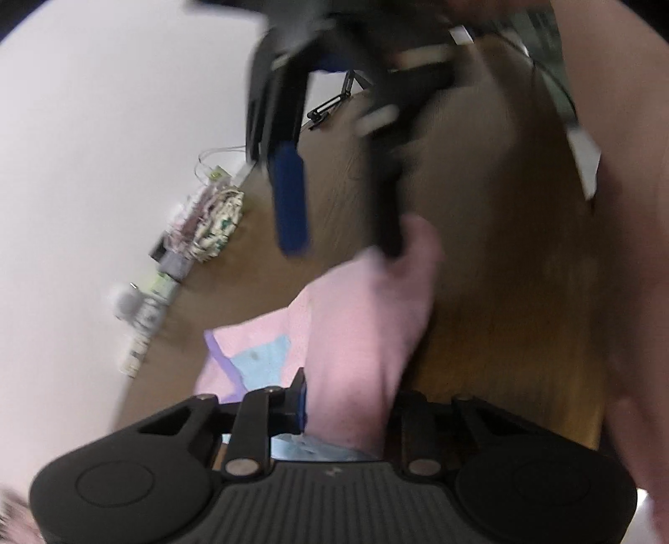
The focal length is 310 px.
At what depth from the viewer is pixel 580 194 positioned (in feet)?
0.43

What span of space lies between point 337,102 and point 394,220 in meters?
0.64

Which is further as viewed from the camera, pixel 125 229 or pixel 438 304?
pixel 125 229

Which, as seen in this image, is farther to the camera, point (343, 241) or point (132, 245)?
point (132, 245)

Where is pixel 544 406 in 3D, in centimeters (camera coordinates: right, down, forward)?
(8.9, 4.4, 10.4)

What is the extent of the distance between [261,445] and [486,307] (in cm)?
12.9

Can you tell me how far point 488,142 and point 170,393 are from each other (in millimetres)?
467

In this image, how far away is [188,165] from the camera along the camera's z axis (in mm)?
720

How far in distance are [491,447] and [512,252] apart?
0.409ft

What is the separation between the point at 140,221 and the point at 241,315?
0.53 meters

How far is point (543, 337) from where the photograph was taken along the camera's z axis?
0.12 metres

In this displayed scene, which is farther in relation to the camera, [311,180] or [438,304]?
[311,180]

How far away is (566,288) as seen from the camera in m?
0.12

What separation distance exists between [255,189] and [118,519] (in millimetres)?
657

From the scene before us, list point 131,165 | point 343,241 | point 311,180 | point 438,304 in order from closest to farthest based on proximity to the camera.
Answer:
point 438,304
point 343,241
point 311,180
point 131,165

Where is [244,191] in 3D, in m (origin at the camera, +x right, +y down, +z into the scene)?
(-0.211, -0.257, 0.670)

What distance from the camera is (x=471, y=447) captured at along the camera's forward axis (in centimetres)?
7.1

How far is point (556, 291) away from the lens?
0.406 ft

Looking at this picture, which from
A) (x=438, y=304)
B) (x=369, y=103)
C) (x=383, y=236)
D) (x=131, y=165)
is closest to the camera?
(x=369, y=103)

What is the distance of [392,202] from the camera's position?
11.2 centimetres

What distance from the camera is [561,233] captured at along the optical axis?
0.439 ft

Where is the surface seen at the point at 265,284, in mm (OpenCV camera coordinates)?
(-75, -18, 331)

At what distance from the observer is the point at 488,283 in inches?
6.08
